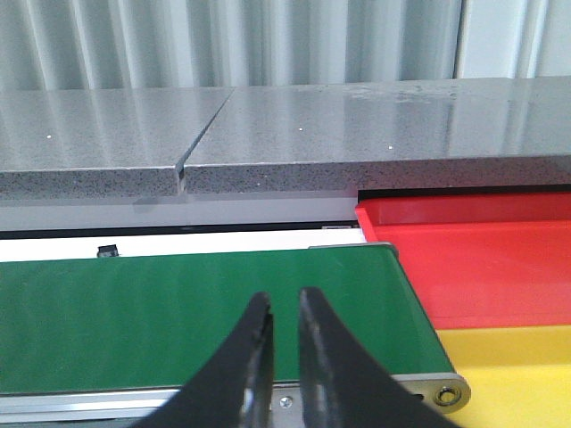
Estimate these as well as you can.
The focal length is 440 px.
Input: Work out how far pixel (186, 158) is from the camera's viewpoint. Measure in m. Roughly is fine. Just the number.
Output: 0.56
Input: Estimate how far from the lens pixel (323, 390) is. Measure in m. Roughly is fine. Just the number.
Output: 0.08
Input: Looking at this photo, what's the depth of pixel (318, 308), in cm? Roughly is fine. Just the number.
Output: 10
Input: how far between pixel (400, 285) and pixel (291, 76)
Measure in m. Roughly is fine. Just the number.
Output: 0.77
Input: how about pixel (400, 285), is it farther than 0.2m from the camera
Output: Yep
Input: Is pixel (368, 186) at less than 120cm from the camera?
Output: Yep
